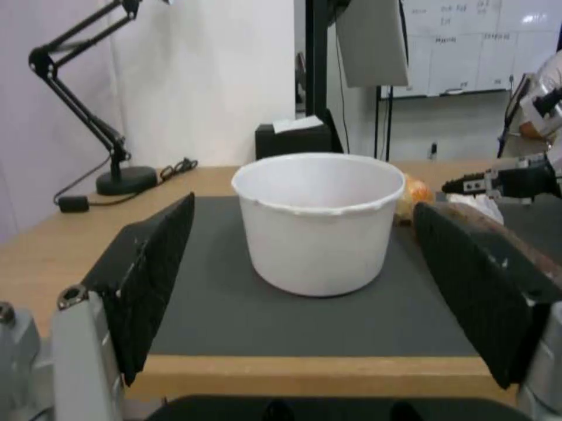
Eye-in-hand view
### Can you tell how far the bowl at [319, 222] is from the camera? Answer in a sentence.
The bowl at [319, 222] lies at roughly 0.289 meters from the camera.

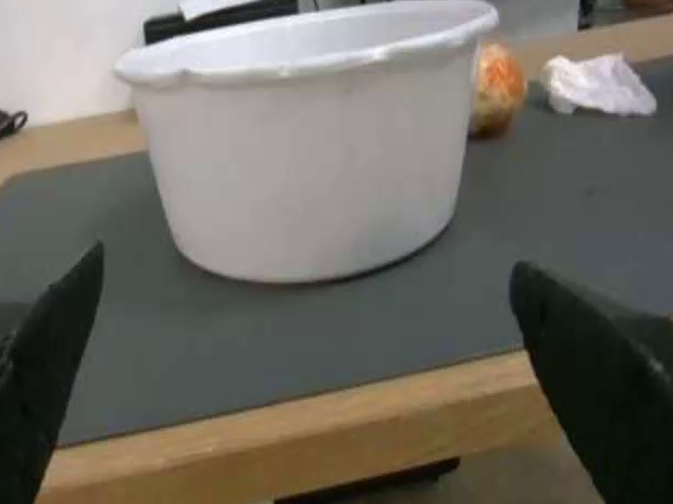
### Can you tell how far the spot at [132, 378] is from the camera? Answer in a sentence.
The spot at [132, 378] lies at roughly 0.237 meters from the camera.

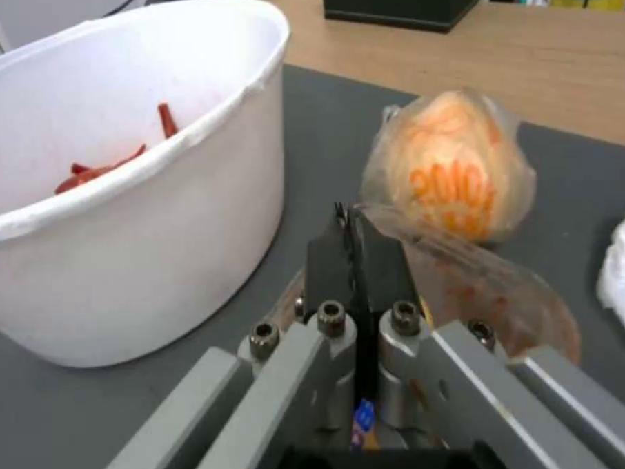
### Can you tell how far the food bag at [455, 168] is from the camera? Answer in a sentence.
The food bag at [455, 168] lies at roughly 0.167 meters from the camera.

